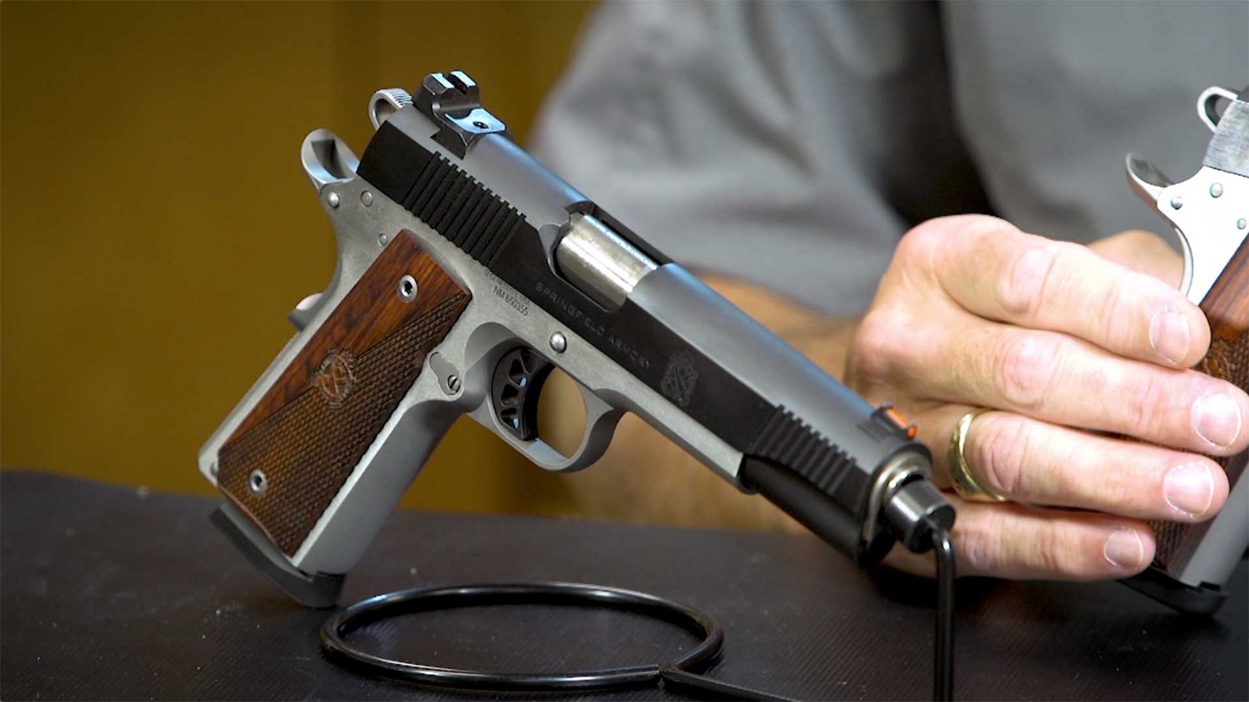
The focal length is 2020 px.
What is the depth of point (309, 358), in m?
0.576
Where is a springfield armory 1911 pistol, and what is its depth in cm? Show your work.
Position in the image: (494, 341)
Opposite edges: (294, 316), (912, 429)
Apparent size = √((912 − 294)² + (429 − 316)²) = 628 px
Actual size ≈ 16.9 cm
Depth = focal length × actual size ÷ apparent size = 2020 × 16.9 ÷ 628 = 54.4 cm
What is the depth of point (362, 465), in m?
0.576
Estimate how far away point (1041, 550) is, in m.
0.597
